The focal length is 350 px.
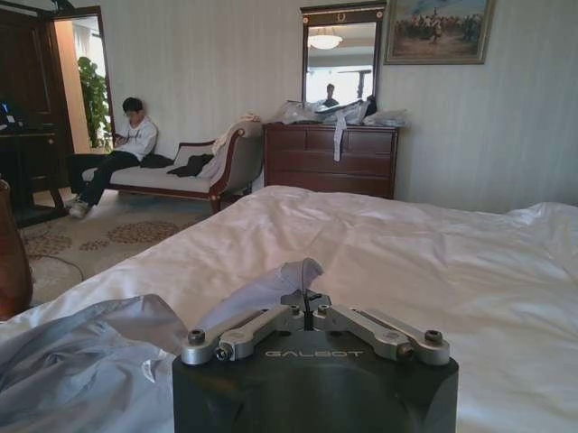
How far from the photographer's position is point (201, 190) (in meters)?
3.246

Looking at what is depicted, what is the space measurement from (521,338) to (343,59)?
3122 mm

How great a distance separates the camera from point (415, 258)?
0.935m

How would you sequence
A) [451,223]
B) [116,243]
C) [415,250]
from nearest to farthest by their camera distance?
1. [415,250]
2. [451,223]
3. [116,243]

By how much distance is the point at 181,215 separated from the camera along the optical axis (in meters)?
3.504

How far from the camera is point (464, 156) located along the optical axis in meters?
3.152

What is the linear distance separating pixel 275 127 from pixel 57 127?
3155 millimetres

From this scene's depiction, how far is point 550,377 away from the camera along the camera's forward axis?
1.628 ft

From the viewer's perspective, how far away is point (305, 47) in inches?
129.32

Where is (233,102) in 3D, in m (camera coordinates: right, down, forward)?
(-0.547, -1.237, 3.740)

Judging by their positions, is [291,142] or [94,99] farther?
[94,99]

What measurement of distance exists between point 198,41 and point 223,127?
35.95 inches

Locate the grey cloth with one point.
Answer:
[271,288]

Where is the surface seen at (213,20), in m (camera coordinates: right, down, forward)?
(-0.728, -2.027, 3.575)

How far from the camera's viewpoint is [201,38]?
366.7 centimetres

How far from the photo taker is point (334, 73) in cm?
327.9

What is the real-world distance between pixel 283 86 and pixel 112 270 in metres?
3.088

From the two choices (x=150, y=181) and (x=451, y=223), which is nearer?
(x=451, y=223)
